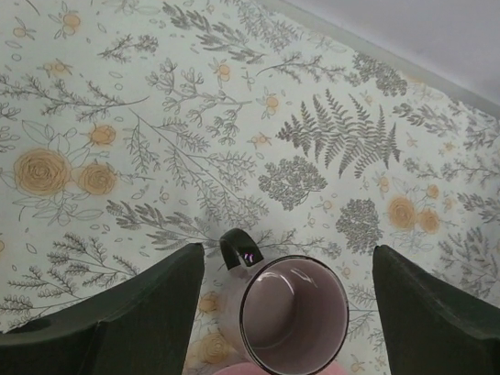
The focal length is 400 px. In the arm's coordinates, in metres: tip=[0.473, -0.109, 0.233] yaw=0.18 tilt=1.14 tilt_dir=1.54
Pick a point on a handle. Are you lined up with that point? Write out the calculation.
Handle: at (237, 243)
Spot straight below the gripper: (184, 272)
Gap right in the image ≈ 0.025 m
Gap up in the image ≈ 0.019 m
Image right, in the arm's axes = (cos(yaw), sin(yaw)) = (cos(0.18), sin(0.18)) = (0.984, 0.179)
Image up, in the arm's axes = (-sin(yaw), cos(yaw)) = (-0.179, 0.984)
Move = gap right · image right + gap up · image up = 0.025 · (0.984, 0.179) + 0.019 · (-0.179, 0.984) = (0.021, 0.023) m
Target = tip + move = (0.473, -0.109) + (0.021, 0.023) = (0.494, -0.086) m
Length of the move = √(0.021² + 0.023²) = 0.031 m
Lined up (within 0.02 m)? 0.031 ≥ 0.02, so no
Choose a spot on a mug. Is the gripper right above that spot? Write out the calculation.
Mug: at (283, 303)
Spot straight below the gripper: (184, 272)
Gap right in the image ≈ 0.092 m
Gap up in the image ≈ -0.027 m
Image right, in the arm's axes = (cos(yaw), sin(yaw)) = (cos(0.18), sin(0.18)) = (0.984, 0.179)
Image up, in the arm's axes = (-sin(yaw), cos(yaw)) = (-0.179, 0.984)
Move = gap right · image right + gap up · image up = 0.092 · (0.984, 0.179) + (-0.027) · (-0.179, 0.984) = (0.095, -0.010) m
Target = tip + move = (0.473, -0.109) + (0.095, -0.010) = (0.568, -0.119) m
Length of the move = √(0.095² + (-0.010)²) = 0.096 m
Lined up (within 0.02 m)? 0.096 ≥ 0.02, so no
